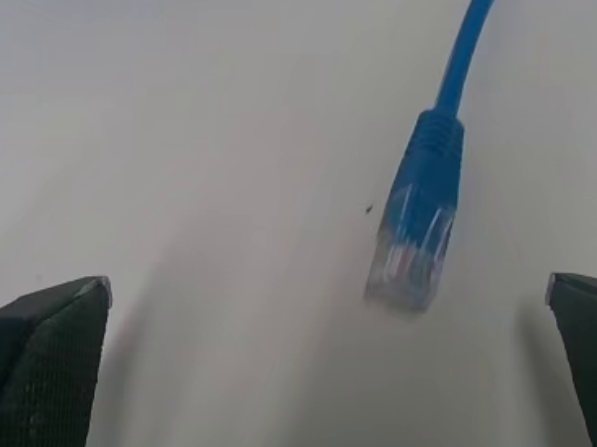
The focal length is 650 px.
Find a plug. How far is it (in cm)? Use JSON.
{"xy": [422, 199], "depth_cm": 11.9}
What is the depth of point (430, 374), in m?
0.116
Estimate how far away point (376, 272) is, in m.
0.123
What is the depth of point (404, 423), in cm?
11.2
